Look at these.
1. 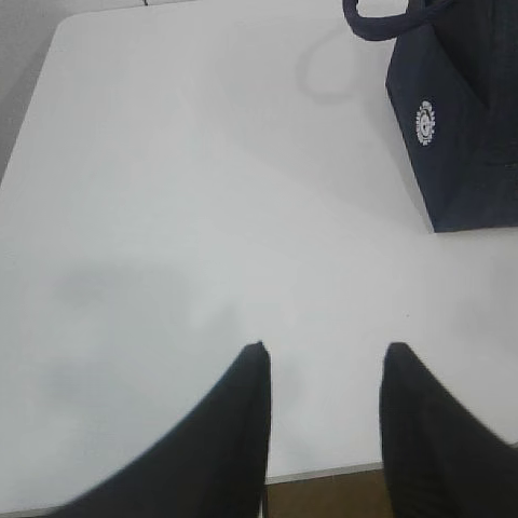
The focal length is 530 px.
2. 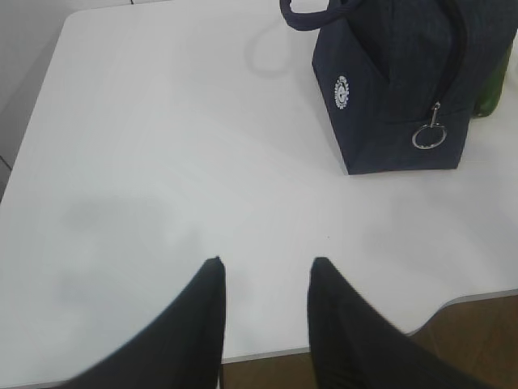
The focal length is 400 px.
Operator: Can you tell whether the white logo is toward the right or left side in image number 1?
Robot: right
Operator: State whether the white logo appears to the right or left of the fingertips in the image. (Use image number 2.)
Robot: right
